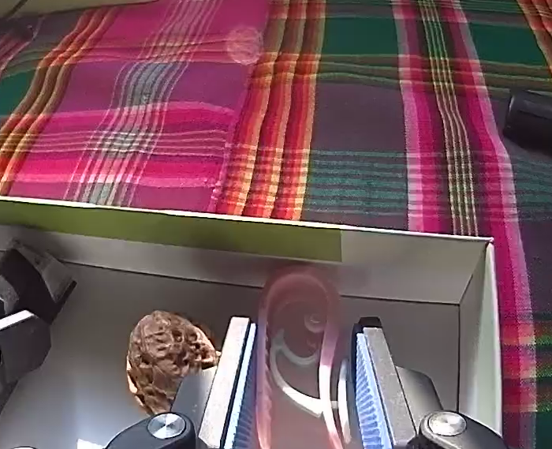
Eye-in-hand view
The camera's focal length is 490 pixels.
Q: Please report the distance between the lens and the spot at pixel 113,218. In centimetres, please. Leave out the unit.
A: 13.3
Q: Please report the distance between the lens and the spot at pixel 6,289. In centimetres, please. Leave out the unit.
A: 13.6
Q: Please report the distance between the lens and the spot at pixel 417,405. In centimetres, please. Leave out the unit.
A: 8.5
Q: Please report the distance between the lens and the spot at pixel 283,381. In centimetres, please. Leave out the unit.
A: 11.3
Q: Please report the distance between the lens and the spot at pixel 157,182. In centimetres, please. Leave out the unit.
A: 18.2
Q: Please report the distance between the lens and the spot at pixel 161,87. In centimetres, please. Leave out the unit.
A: 21.5
